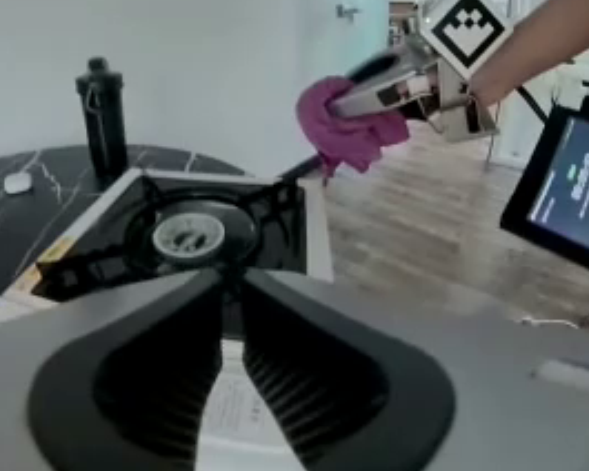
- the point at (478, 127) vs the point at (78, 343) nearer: the point at (78, 343)
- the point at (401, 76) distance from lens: 11.7 inches
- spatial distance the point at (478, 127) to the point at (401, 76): 4.2 inches
